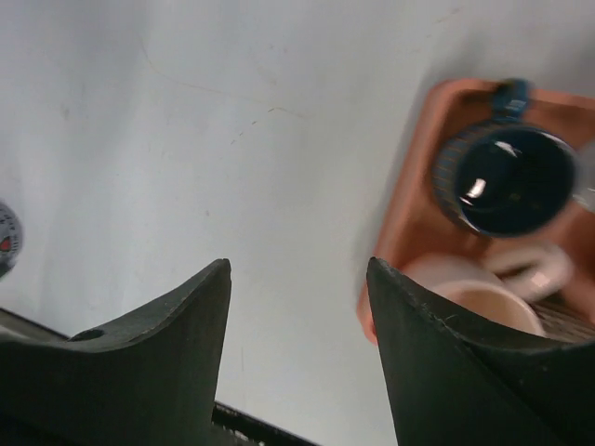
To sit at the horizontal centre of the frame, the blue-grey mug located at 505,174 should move left.
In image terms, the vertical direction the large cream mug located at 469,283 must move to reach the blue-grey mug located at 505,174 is up.
